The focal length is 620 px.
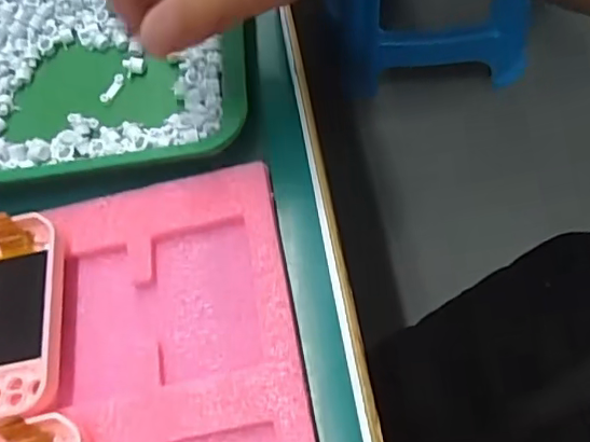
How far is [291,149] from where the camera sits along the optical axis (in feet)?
1.163

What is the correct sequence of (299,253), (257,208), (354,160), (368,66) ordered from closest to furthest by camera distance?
(257,208) < (299,253) < (368,66) < (354,160)

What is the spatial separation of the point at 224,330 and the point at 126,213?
71 millimetres

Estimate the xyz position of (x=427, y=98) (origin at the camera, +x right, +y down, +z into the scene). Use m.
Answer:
(0.266, -0.248, 1.205)

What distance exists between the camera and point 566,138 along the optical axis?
127.7 centimetres

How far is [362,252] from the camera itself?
4.418ft

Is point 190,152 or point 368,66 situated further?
point 368,66

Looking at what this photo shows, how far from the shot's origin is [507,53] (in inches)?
44.77

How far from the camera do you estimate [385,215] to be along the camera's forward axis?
1332 mm

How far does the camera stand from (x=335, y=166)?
1263 millimetres

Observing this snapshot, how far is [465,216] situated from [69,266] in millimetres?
1175

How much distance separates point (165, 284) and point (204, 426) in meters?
0.064

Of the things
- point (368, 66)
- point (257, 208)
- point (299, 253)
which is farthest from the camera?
point (368, 66)

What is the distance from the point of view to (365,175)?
128.5 centimetres

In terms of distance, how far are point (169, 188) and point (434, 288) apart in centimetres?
116.2

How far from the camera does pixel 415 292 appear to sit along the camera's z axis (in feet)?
4.496

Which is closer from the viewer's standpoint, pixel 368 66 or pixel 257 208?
pixel 257 208

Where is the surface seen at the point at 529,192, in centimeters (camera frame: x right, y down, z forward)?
(52.0, -6.7, 134.7)

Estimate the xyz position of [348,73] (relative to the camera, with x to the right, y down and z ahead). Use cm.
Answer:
(10.3, -28.1, 114.0)

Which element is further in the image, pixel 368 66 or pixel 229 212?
pixel 368 66

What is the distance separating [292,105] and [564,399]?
0.824 ft

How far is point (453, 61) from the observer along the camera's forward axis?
3.768 ft
